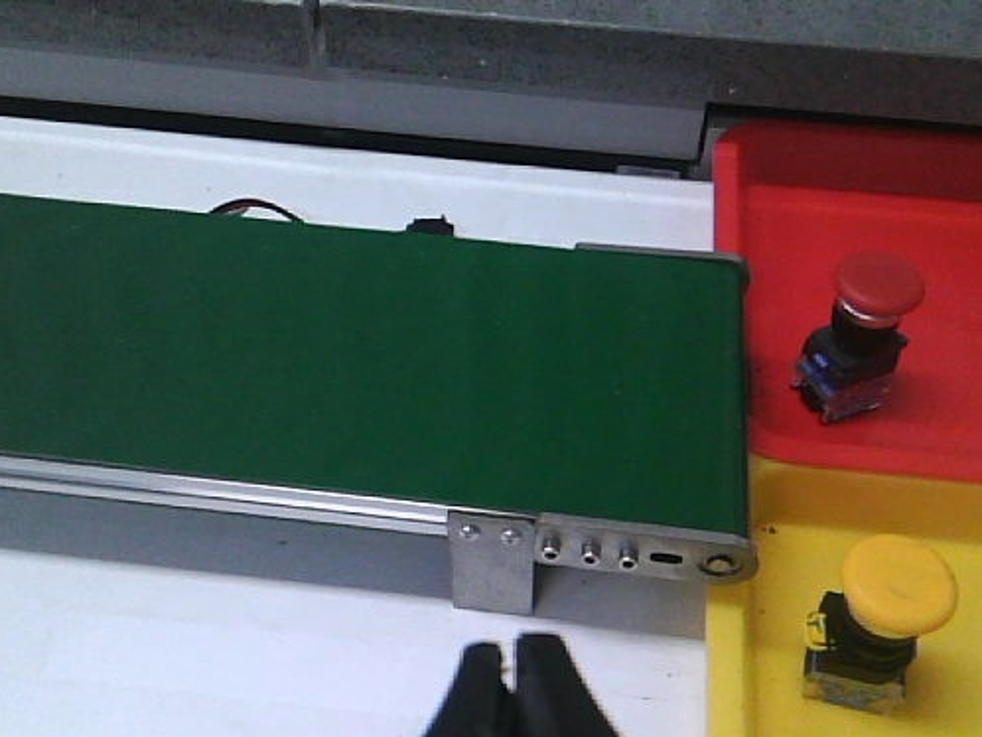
> If the gripper were moved to the right, would it end up farther from the yellow button at <896, 582>? Answer in JSON.
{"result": false}
> Gripper stays still; the red button at <878, 284> moves. Left or right in the image to align? Answer in JSON.
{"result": "left"}
